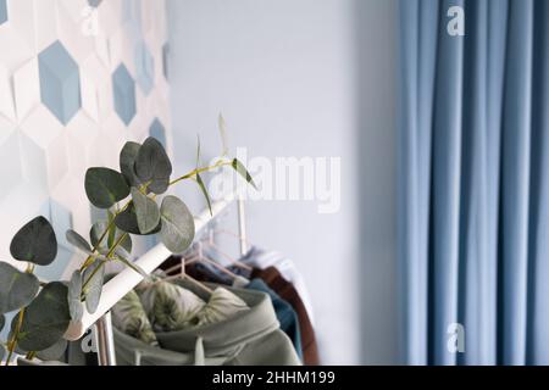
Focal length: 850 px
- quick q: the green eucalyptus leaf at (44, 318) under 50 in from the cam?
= Yep
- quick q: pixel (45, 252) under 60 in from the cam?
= Yep
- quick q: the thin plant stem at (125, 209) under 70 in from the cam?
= Yep
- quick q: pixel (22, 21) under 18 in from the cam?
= Nope
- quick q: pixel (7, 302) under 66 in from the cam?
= Yep
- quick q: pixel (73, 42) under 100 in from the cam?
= Yep
